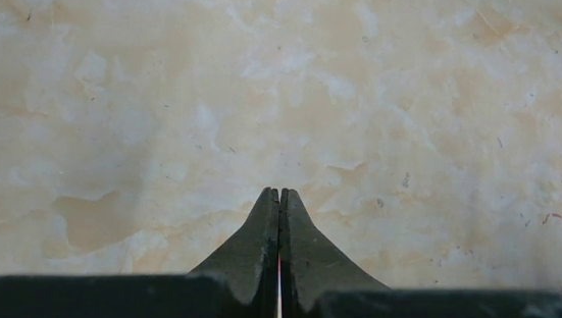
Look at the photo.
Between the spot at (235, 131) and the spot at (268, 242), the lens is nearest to the spot at (268, 242).
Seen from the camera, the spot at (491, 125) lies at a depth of 324 millimeters.
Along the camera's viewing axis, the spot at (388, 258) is 276 millimeters out.
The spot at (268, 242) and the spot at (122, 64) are 171 millimeters apart.
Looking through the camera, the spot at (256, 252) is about 96 millimeters away.
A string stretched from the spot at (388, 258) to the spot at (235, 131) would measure 123 millimeters.
